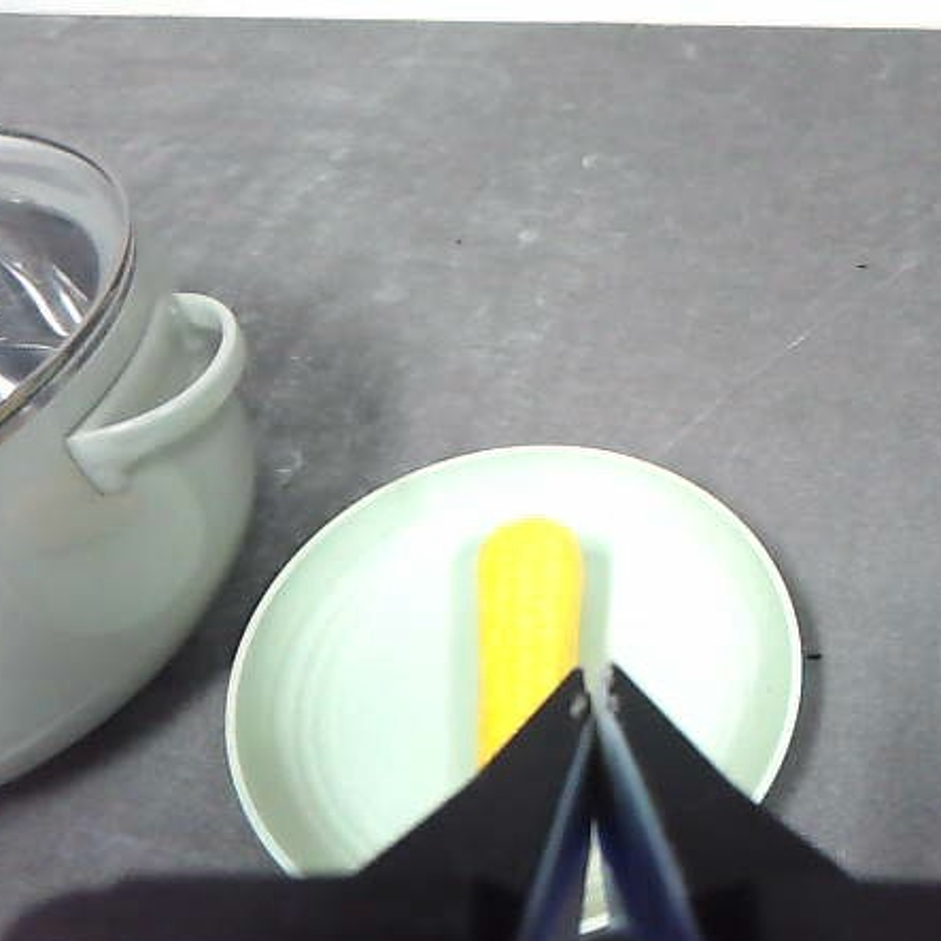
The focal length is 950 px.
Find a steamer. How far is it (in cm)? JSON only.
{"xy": [28, 510], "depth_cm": 28.2}
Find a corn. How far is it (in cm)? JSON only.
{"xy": [525, 625], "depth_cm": 33.0}
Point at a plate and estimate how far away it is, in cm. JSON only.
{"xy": [391, 680], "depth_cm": 36.0}
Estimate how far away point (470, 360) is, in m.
0.49
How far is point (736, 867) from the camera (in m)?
0.08
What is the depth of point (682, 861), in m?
0.08
